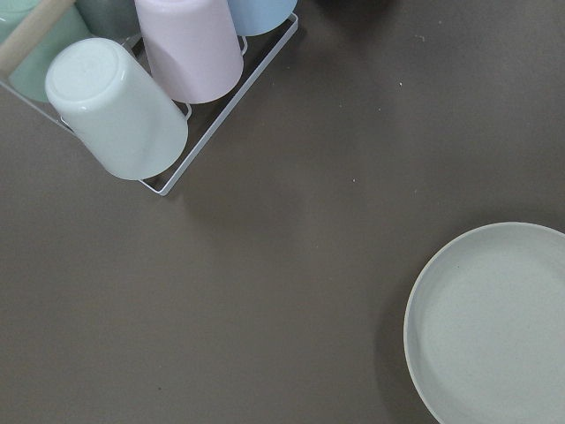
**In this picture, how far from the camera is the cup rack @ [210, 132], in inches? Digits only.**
16.1

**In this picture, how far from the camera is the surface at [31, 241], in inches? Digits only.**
15.8

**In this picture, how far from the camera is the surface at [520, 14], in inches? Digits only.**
16.6

